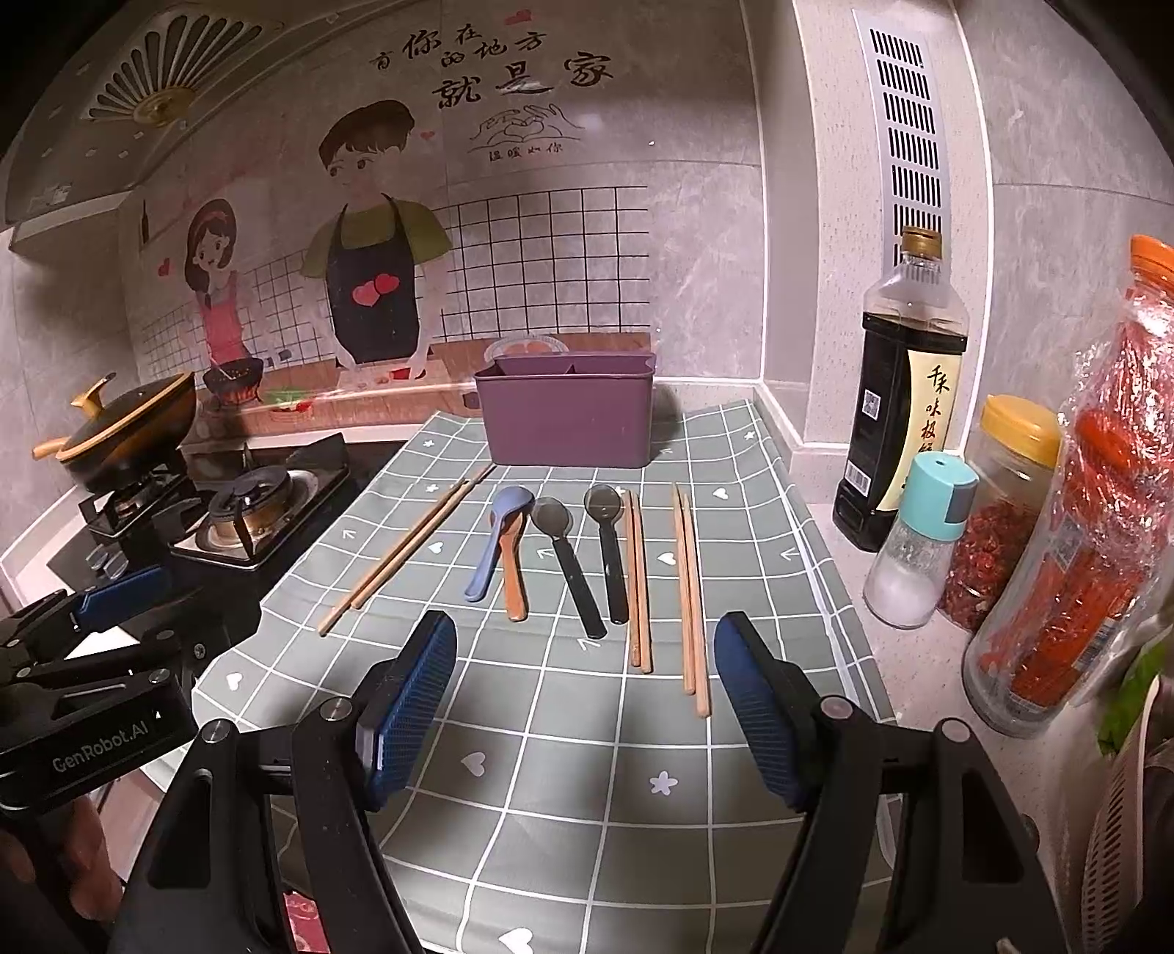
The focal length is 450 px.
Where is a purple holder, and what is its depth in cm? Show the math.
Pixel: (563, 419)
Edge pixels: (480, 408), (652, 408)
Apparent size = 652 - 480 = 172 px
Actual size: about 18.0 cm
Distance from the camera = focal length * actual size / apparent size = 450 * 18.0 / 172 = 47.1 cm
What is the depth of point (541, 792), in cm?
19.2
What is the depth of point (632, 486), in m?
0.447
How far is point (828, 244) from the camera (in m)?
0.290
